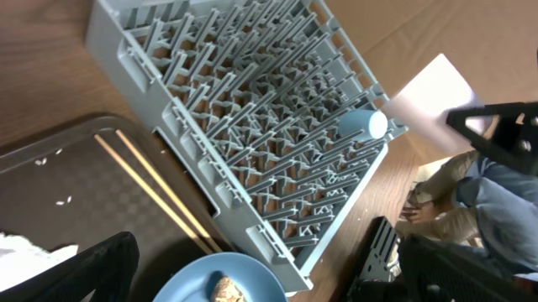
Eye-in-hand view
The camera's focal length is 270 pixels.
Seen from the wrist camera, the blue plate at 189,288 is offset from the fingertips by 4 inches left.
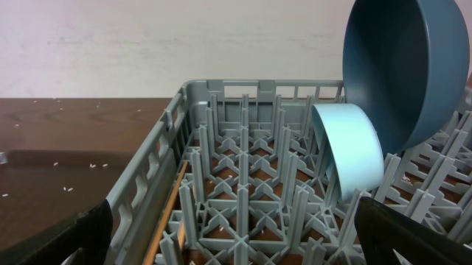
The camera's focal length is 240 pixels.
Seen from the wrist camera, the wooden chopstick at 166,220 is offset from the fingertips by 3 inches left.
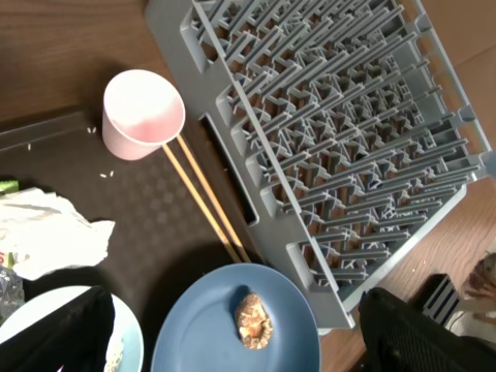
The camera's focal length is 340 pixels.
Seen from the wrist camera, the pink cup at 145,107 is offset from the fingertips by 4 inches left.
